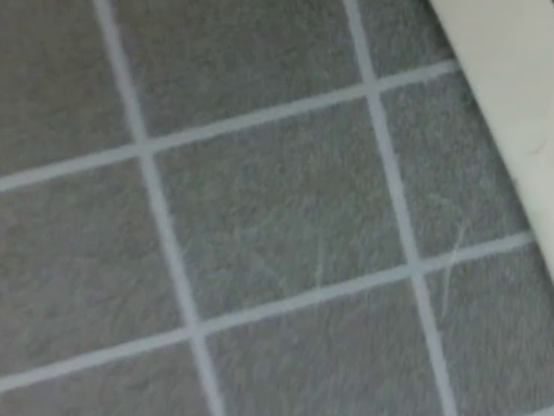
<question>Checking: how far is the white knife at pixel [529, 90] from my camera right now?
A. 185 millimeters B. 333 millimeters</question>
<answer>A</answer>
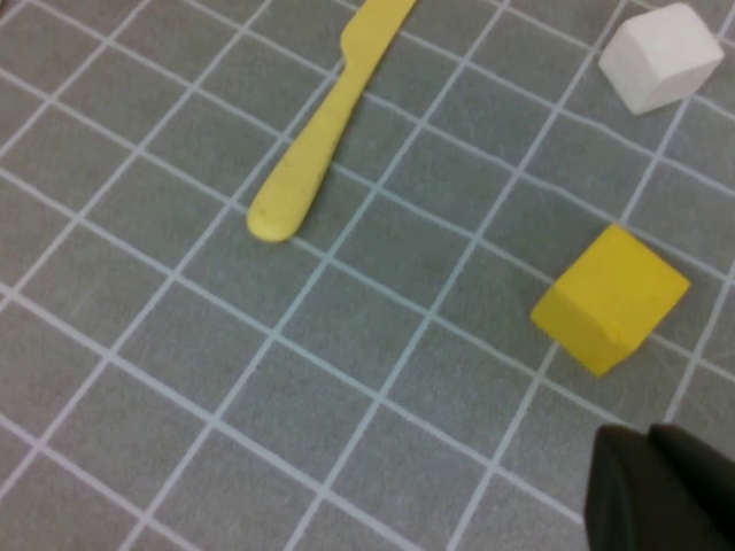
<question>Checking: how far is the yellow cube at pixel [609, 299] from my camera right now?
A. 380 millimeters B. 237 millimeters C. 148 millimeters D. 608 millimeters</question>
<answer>B</answer>
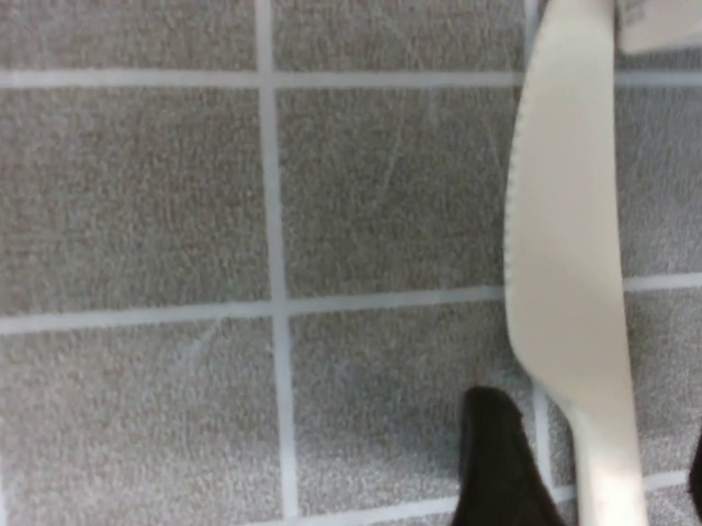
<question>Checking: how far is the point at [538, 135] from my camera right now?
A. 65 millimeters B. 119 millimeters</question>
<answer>B</answer>
